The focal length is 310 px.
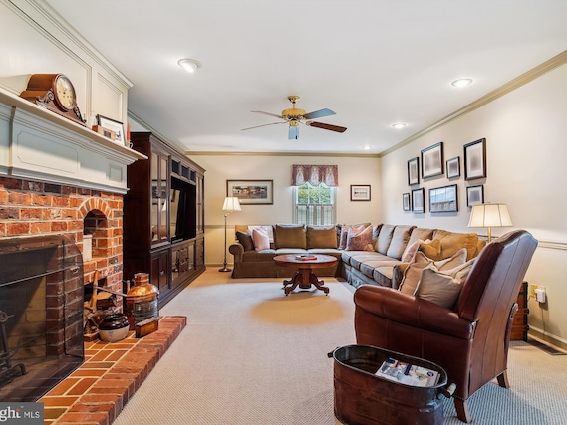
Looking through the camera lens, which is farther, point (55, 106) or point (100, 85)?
point (100, 85)

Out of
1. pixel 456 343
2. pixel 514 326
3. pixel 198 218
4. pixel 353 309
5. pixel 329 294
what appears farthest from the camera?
pixel 198 218

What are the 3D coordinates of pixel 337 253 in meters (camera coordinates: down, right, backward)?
(0.74, 0.98, -5.57)

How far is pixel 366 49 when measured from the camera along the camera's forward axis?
2.49m

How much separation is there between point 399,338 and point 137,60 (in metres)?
2.98

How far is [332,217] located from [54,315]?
5428 millimetres

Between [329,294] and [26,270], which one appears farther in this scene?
[329,294]

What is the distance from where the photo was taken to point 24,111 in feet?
5.59

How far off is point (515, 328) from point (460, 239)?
98cm

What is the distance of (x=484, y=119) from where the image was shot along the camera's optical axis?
11.2ft

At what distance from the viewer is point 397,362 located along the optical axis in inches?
65.4

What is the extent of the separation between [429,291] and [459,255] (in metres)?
0.48

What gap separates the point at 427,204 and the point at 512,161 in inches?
68.2

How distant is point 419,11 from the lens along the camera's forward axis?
6.55 ft

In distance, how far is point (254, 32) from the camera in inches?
90.0

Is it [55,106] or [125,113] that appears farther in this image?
[125,113]

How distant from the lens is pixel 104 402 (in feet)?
5.60

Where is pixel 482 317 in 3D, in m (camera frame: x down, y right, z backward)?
(0.56, 1.08, -1.64)

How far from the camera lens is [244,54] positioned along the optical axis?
2603mm

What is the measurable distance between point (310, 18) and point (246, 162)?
4652 mm

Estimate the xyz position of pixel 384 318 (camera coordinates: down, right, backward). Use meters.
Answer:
(0.67, 0.64, -1.94)

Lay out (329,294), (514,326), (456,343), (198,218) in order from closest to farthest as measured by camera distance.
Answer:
1. (456,343)
2. (514,326)
3. (329,294)
4. (198,218)

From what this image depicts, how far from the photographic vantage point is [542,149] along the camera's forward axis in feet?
8.82
